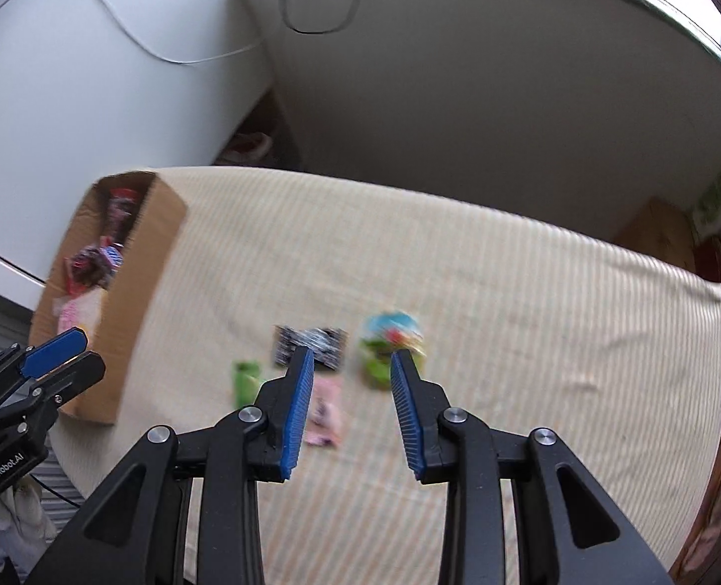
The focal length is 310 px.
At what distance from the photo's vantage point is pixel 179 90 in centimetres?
34.5

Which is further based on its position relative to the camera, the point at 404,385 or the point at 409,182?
the point at 409,182

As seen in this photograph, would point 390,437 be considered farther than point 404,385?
Yes

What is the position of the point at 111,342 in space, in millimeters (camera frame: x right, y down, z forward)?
(-220, 48, 201)

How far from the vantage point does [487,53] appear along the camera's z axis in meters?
0.36

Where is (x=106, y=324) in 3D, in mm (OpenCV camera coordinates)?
(-216, 30, 192)

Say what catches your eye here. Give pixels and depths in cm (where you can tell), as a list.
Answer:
- small green packet [245,380]: 21.6 cm
- black-and-white packet [311,345]
- pink bar [324,412]: 20.6 cm
- green-and-blue packet [389,350]

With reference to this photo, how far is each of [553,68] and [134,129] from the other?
26.52 inches

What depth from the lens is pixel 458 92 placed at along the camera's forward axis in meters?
0.47

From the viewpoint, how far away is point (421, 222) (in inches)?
9.61

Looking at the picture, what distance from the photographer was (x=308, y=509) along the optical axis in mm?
183

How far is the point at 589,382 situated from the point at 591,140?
20.77 inches

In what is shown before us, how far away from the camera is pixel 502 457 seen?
0.07 meters

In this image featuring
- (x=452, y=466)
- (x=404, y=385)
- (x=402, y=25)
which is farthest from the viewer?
(x=402, y=25)

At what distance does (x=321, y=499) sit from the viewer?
0.607 feet

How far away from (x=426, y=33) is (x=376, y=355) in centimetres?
51.3

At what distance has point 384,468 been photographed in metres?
0.19

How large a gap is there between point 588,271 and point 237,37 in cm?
66.2
